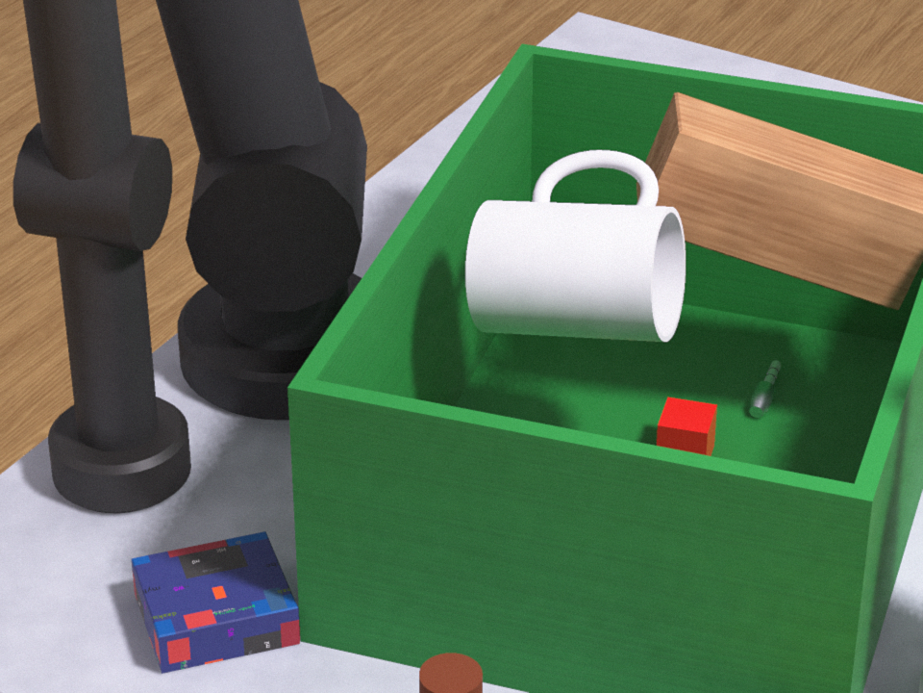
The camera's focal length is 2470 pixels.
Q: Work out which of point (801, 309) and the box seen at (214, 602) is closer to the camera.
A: box seen at (214, 602)
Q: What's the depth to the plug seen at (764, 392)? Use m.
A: 1.52
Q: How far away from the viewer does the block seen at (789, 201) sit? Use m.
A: 1.39
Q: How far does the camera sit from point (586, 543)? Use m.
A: 1.25
